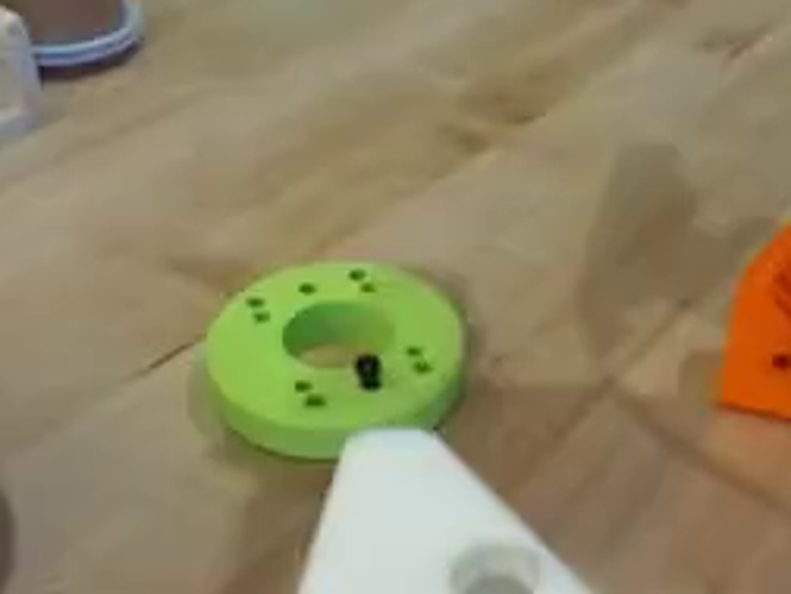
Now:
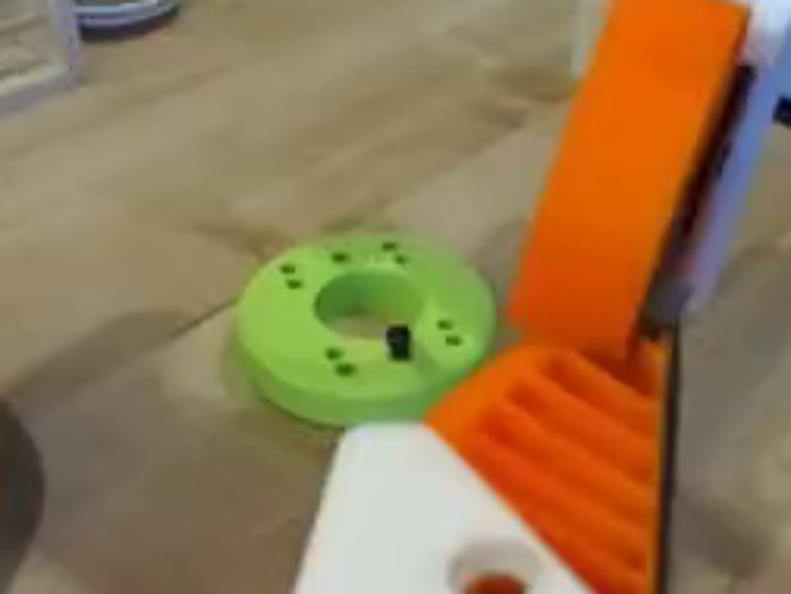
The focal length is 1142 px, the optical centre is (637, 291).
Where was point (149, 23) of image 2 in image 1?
[108, 60]
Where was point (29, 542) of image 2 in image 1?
[1, 590]
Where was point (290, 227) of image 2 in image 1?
[256, 260]
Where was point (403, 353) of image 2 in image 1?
[372, 382]
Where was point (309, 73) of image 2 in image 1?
[271, 104]
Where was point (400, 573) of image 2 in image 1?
on the gripper
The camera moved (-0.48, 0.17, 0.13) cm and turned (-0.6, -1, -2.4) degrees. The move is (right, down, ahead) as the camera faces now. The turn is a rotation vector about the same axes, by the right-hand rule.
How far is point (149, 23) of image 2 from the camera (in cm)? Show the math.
Same point in image 1: (108, 60)
Lens distortion: small
Without the rotation = (108, 60) rotated by (0.6, 1, 2.4) degrees = (141, 28)
Shift in x = 141 − 149 = -8 px, too small to triangulate
Depth by eye ≈ 57.1 cm
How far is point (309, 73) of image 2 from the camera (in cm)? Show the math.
Same point in image 1: (271, 104)
Lens distortion: small
Without the rotation = (271, 104) rotated by (0.6, 1, 2.4) degrees = (301, 78)
Shift in x = 301 − 309 = -8 px, too small to triangulate
Depth by eye ≈ 55.8 cm
